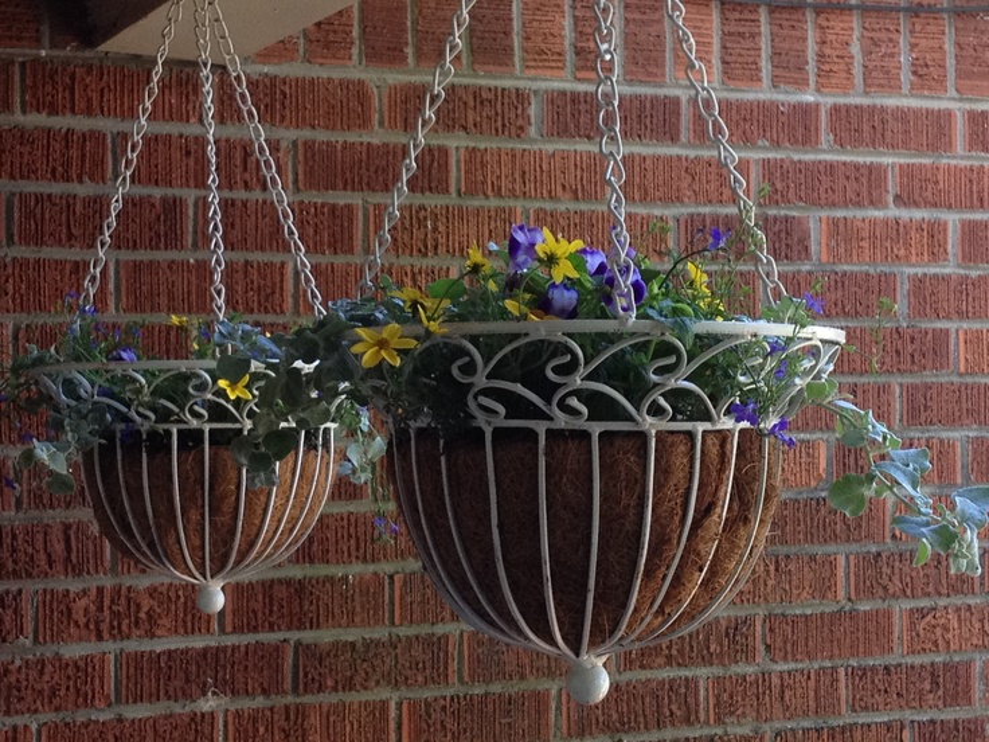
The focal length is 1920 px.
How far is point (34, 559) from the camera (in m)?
2.353
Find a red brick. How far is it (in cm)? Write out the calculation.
Position in the image: (118, 613)
Endpoints: (38, 616), (208, 616)
Apparent size = 208 − 38 = 170 px
Real size ≈ 21.1 cm
Distance from the camera = focal length × real size ÷ apparent size = 1920 × 21.1 ÷ 170 = 238.3 cm
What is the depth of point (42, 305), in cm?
234.9
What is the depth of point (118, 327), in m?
2.373
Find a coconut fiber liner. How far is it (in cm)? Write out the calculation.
Position in the image: (578, 526)
Endpoints: (406, 518), (766, 528)
Apparent size = √((766 − 406)² + (528 − 518)²) = 360 px
Real size ≈ 27.3 cm
Distance from the camera = focal length × real size ÷ apparent size = 1920 × 27.3 ÷ 360 = 145.6 cm
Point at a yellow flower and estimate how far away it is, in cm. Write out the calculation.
Position in the image: (382, 346)
Endpoints: (351, 351), (417, 342)
Apparent size = √((417 − 351)² + (351 − 342)²) = 67 px
Real size ≈ 5.0 cm
Distance from the camera = focal length × real size ÷ apparent size = 1920 × 5.0 ÷ 67 = 143.3 cm
